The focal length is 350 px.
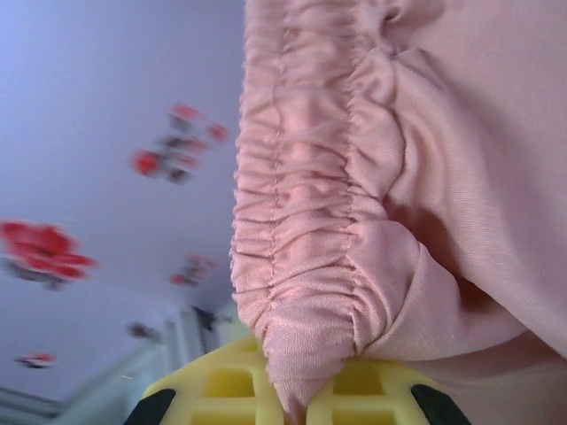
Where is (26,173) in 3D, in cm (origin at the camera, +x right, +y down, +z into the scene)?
(-27.6, -4.2, 36.2)

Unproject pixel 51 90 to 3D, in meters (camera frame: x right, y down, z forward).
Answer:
(-0.227, -0.119, 0.331)

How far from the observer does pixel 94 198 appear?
0.40 meters

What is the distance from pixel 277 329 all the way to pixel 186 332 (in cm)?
50.3

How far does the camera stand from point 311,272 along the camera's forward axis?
73 millimetres

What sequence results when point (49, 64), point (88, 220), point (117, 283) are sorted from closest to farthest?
point (49, 64) → point (88, 220) → point (117, 283)

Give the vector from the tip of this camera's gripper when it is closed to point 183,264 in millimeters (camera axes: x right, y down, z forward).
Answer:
(-151, 39, 412)

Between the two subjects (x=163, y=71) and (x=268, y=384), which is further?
(x=163, y=71)

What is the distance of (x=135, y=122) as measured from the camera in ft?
1.23

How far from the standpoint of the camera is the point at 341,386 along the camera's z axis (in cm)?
7.1

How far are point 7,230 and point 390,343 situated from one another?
462 millimetres

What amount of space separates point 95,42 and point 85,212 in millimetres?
191

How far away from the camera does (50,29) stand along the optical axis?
12.03 inches

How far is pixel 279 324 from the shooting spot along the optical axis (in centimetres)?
6.9

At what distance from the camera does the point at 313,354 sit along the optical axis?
6.3 cm

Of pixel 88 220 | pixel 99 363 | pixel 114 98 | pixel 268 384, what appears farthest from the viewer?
pixel 99 363

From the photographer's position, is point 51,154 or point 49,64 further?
point 51,154

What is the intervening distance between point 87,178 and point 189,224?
0.14 metres

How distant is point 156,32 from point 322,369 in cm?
37.0

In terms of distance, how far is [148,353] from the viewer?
530 mm

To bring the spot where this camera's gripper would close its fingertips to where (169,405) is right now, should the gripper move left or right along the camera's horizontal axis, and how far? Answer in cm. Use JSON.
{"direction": "left", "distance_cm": 2.2}

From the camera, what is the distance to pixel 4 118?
0.33 m

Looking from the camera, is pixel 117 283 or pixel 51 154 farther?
pixel 117 283

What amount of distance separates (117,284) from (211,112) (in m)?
0.28

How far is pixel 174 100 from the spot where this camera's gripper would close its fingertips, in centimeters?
35.1

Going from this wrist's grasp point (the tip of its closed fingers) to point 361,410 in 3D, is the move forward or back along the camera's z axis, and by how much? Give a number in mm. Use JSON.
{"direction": "back", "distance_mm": 35}

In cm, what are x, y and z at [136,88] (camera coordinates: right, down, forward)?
(-15.6, -13.1, 35.8)
